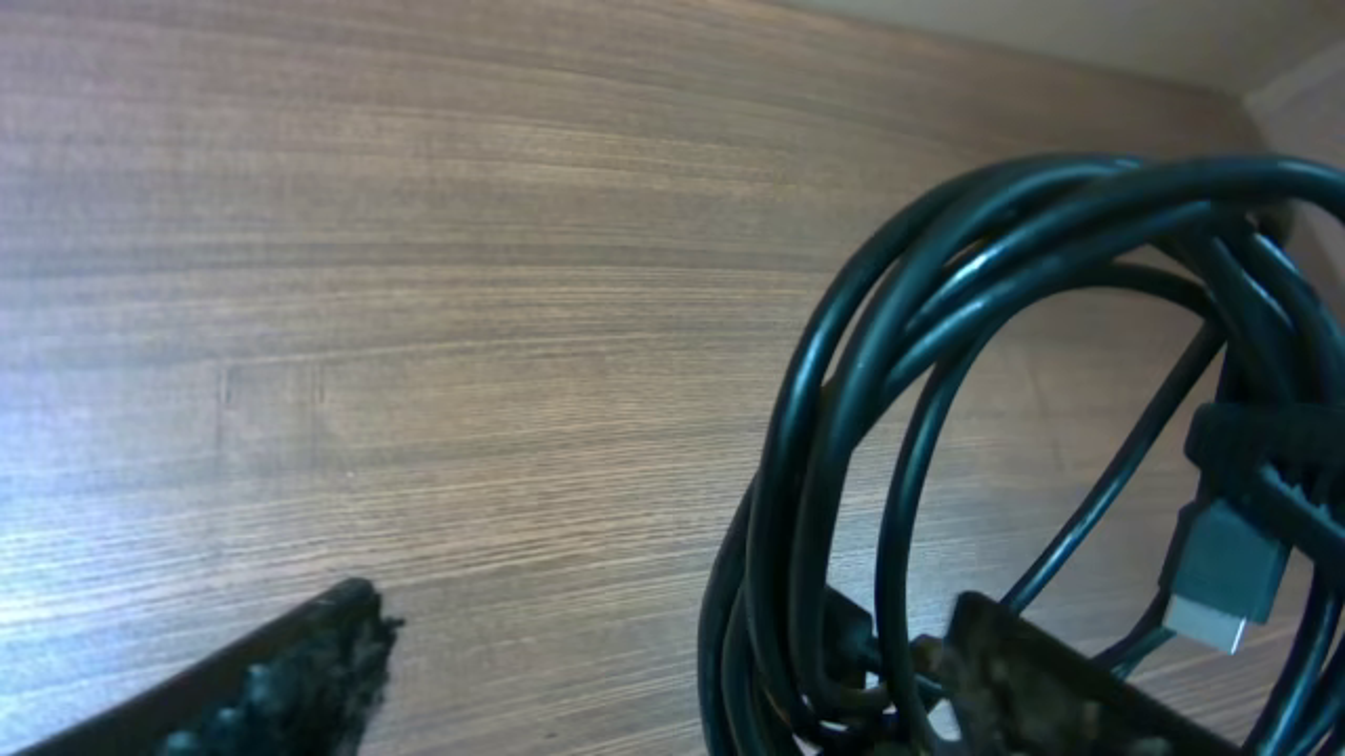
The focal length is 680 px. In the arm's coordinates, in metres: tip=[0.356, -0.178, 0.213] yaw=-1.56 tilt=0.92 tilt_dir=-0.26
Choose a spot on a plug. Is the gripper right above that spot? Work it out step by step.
Plug: pixel (1226, 563)
Going straight down, the gripper lands at: (491, 658)
Offset right in the image ≈ 0.137 m
Offset up in the image ≈ 0.017 m
Image right, in the arm's axes = (cos(yaw), sin(yaw)) = (cos(-1.56), sin(-1.56)) = (0.011, -1.000)
Image up, in the arm's axes = (-sin(yaw), cos(yaw)) = (1.000, 0.011)
Move = offset right × image right + offset up × image up = 0.137 × (0.011, -1.000) + 0.017 × (1.000, 0.011) = (0.019, -0.137) m
New position = tip + move = (0.356, -0.178) + (0.019, -0.137) = (0.375, -0.315) m
Length of the move = √(0.019² + (-0.137)²) = 0.138 m
Lined up (within 0.02 m)? 0.138 ≥ 0.02, so no
